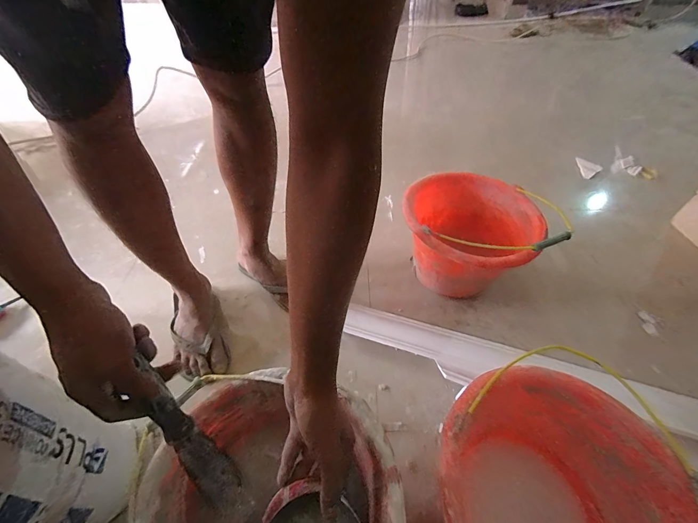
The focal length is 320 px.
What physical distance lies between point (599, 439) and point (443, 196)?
559 millimetres

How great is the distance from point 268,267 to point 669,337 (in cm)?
89.5

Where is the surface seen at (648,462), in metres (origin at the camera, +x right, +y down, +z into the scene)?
(0.362, 0.243, 0.384)

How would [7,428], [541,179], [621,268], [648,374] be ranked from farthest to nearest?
[541,179]
[621,268]
[648,374]
[7,428]

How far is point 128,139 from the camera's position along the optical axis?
0.462 m

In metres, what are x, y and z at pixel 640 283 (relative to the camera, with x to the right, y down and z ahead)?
(0.751, 0.056, 0.817)

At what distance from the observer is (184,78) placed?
4.723 feet

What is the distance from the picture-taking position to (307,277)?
30.2 cm

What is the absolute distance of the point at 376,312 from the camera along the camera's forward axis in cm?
69.7

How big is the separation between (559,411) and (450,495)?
0.712ft

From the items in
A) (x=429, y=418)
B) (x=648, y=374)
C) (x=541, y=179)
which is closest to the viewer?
(x=429, y=418)

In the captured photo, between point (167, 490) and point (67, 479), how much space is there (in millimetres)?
135

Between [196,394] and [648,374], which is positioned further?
[648,374]

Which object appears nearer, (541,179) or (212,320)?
(212,320)

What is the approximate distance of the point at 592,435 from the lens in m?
0.430

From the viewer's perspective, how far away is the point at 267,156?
60.6 centimetres

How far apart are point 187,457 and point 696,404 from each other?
2.774ft

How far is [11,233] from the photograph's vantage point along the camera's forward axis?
258mm

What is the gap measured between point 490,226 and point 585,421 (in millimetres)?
440

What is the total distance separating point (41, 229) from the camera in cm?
27.5

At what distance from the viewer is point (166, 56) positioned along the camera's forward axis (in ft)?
4.574

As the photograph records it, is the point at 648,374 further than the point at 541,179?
No

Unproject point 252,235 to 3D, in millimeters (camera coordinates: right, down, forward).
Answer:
(-213, -57, 703)
